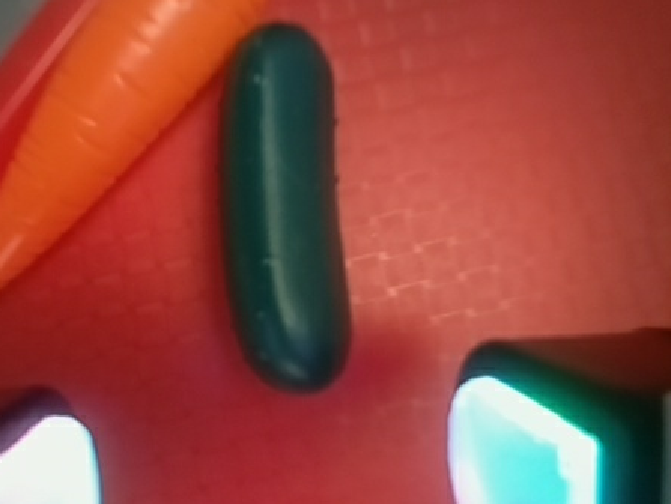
<question>Tell me the distance from the viewpoint to the pickle. Give it in centimeters. Digits only.</question>
<answer>9.1</answer>
<question>Depth to point <345, 474>, please. Give it in centimeters. Digits only.</question>
<answer>10.8</answer>
<question>What distance separates point <617, 56> from the camera in centimeters? Digits only.</question>
<answer>12.8</answer>
<question>camera to the carrot at <118, 95> distance pls
Give it in centimeters. Digits only.</question>
<answer>9.2</answer>
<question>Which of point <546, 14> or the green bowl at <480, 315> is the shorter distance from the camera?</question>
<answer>no green bowl visible</answer>
